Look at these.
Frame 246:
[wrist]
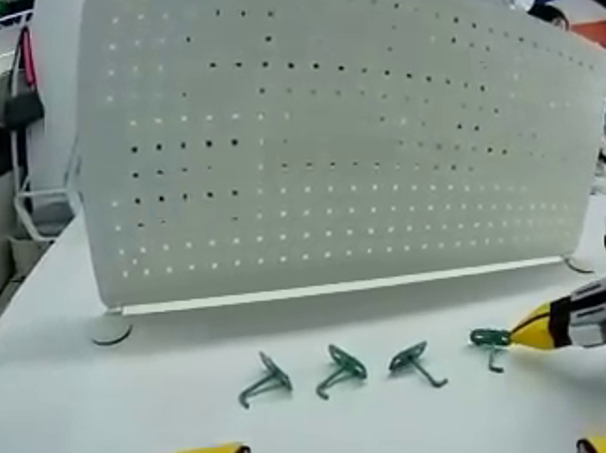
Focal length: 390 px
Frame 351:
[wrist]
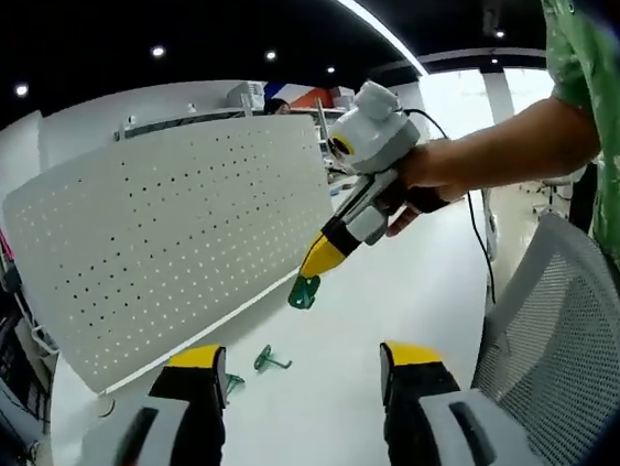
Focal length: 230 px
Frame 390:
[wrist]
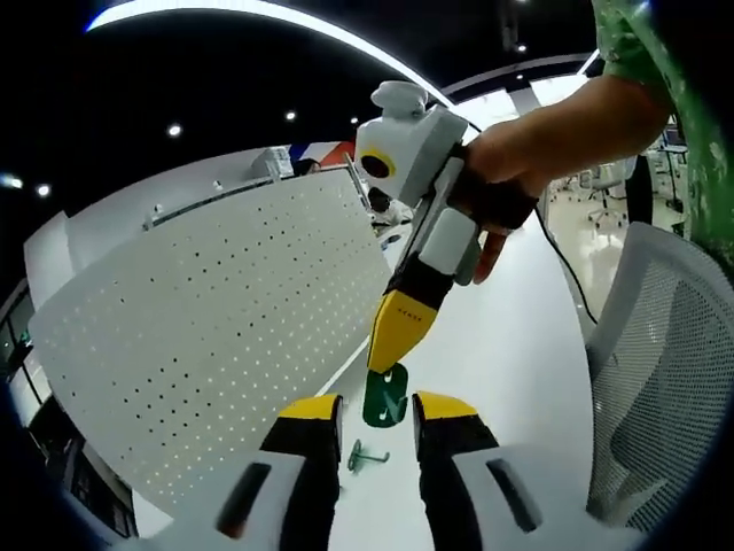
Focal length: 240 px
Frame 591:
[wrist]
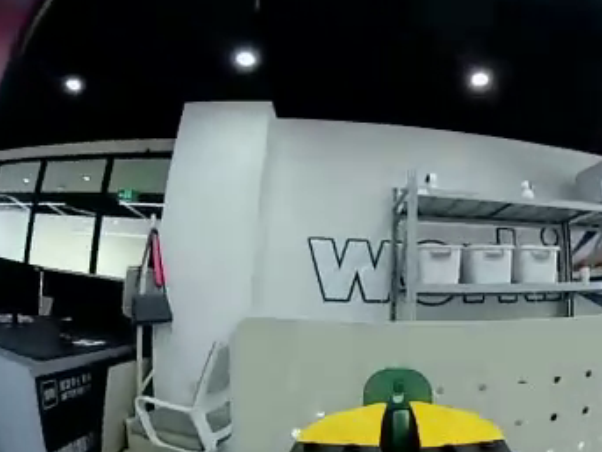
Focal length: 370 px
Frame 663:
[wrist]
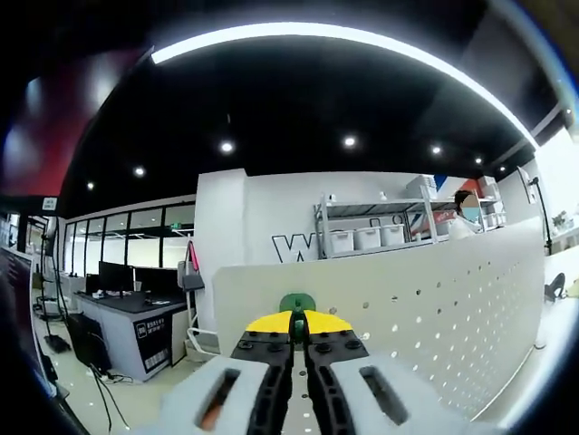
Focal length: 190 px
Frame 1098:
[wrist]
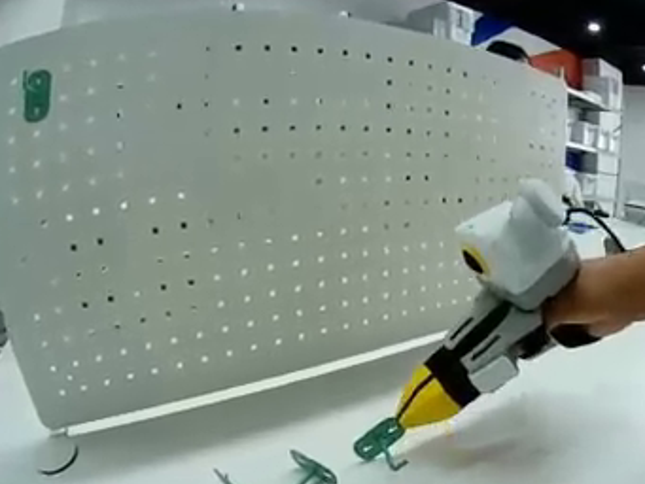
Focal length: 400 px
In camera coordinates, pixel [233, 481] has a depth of 10.4 in.
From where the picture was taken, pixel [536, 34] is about 145.1 in away.
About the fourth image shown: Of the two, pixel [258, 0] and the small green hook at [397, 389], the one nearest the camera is the small green hook at [397, 389].
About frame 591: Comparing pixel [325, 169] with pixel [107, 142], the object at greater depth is pixel [107, 142].
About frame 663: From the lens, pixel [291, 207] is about 108.5 in away.
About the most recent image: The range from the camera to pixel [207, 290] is 14.1 in.
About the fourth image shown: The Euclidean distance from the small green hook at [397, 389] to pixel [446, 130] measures 121.7 in.
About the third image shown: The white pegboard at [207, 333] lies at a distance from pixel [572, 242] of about 127.8 in.
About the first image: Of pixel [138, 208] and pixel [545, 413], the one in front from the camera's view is pixel [545, 413].
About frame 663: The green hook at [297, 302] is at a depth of 4.7 in.
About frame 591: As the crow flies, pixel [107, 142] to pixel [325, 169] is 96.9 in.
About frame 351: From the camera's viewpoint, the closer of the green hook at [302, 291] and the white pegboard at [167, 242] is the green hook.
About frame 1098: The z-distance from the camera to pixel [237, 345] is 14.9 in.
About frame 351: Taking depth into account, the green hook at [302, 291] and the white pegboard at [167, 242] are 9.7 in apart.
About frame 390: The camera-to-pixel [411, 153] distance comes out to 5.3 in.
